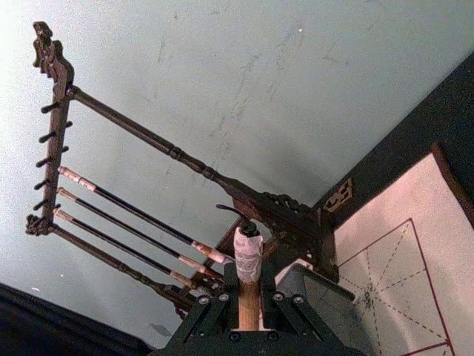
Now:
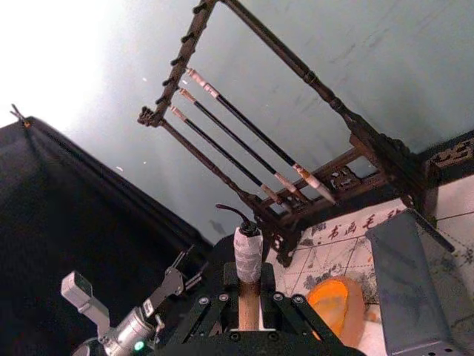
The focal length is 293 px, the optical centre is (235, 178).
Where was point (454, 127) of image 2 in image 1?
[335, 172]
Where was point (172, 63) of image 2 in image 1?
[39, 164]
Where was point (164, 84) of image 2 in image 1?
[36, 187]
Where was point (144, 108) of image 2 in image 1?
[30, 217]
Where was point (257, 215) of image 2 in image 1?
[179, 308]
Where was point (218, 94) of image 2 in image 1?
[96, 187]
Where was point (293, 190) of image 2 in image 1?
[203, 270]
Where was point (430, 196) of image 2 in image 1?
[327, 244]
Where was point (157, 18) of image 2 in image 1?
[38, 124]
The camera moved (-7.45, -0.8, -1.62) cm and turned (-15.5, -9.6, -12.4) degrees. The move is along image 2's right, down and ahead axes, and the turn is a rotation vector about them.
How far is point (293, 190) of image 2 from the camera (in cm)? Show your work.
Match in image 1: (203, 270)
Lens distortion: small
With the camera's turn undone = (203, 270) rotated by (15.5, 9.6, 12.4) degrees = (243, 185)
Parallax in x = 243 - 293 = -50 px
Pixels from centre = 243 - 235 = 8 px
Depth = (focal length * move right - pixels from centre * move ahead) / parallax = (293 * (-7.45) - 8 * (-1.62)) / (-50) = (-2182.85 - (-12.96)) / (-50) = -2169.89 / (-50) = 43.4 cm
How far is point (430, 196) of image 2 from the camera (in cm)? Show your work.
Match in image 1: (327, 244)
Lens distortion: small
With the camera's turn undone = (327, 244) rotated by (15.5, 9.6, 12.4) degrees = (371, 190)
Parallax in x = 371 - 430 = -59 px
Pixels from centre = 371 - 235 = 136 px
Depth = (focal length * move right - pixels from centre * move ahead) / parallax = (293 * (-7.45) - 136 * (-1.62)) / (-59) = (-2182.85 - (-220.32)) / (-59) = -1962.53 / (-59) = 33.3 cm
